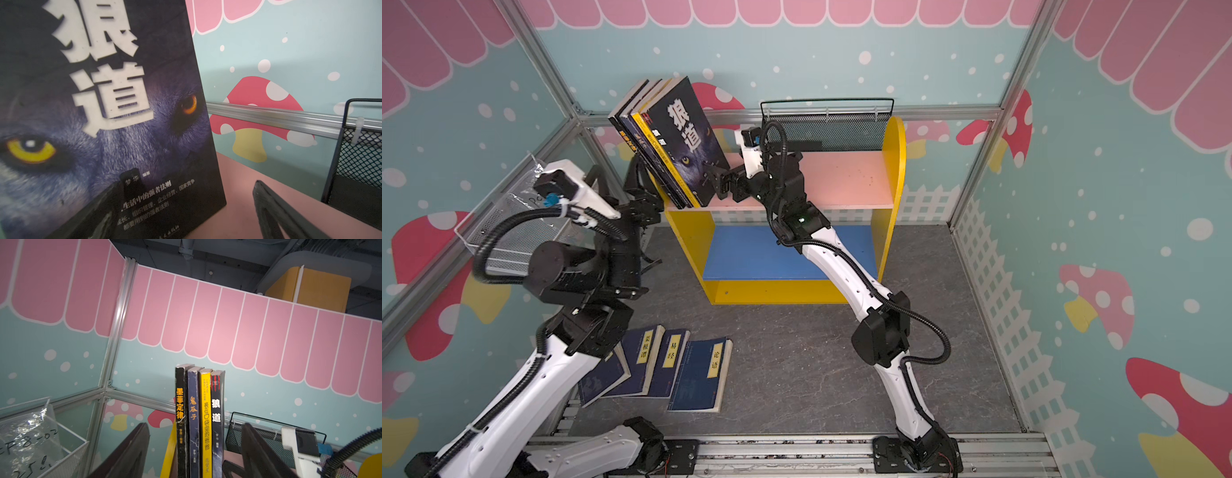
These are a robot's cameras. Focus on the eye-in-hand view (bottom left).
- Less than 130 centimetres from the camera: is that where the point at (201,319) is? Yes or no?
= yes
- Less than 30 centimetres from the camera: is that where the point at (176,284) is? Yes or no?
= no
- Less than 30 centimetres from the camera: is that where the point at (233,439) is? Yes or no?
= no
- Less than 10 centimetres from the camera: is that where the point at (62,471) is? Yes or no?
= no
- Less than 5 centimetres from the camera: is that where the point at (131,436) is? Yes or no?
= no
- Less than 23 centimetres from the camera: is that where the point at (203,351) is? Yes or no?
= no
